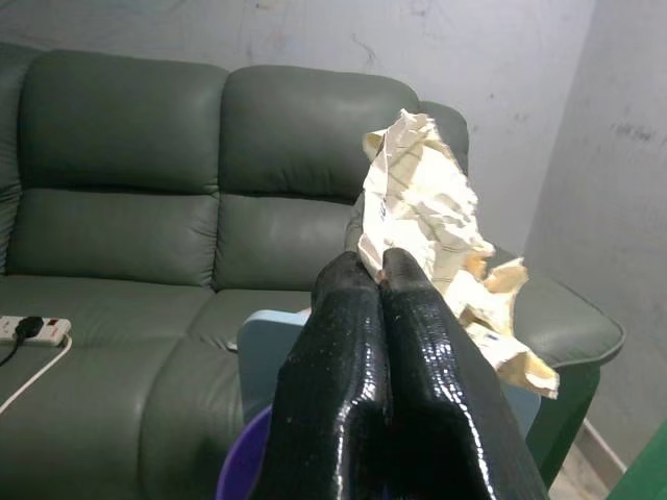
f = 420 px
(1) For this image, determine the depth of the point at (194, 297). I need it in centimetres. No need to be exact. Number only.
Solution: 95
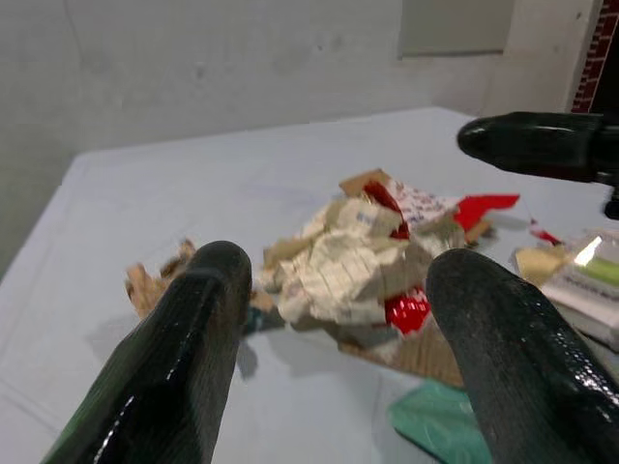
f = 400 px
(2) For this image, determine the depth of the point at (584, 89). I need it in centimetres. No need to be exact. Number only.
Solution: 103
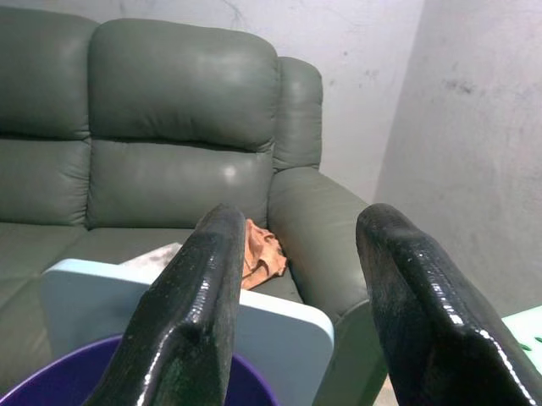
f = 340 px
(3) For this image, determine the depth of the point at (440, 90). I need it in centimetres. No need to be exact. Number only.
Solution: 105
